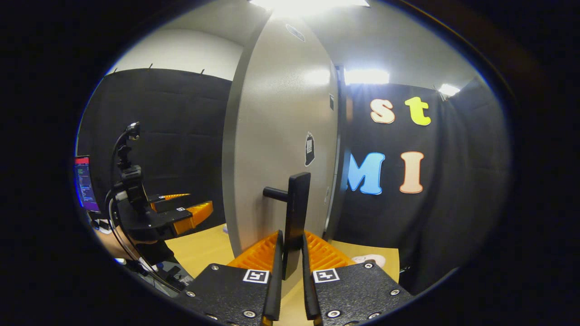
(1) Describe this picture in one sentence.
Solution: A fisheye view from a robot gripper shows its jaws at a black handle on a grey door-like panel, with another gripper to the left and dark curtains behind.
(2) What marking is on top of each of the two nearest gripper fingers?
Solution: Each one has a small square black-and-white marker, like a fiducial tag.
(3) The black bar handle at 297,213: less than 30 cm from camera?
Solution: yes
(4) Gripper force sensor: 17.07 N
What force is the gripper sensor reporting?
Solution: The gripper force sensor reports 17.07 N.
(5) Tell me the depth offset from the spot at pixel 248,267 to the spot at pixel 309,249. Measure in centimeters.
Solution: 2.8 cm
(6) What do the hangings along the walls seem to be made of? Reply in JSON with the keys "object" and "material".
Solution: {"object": "wall hangings", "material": "fabric"}
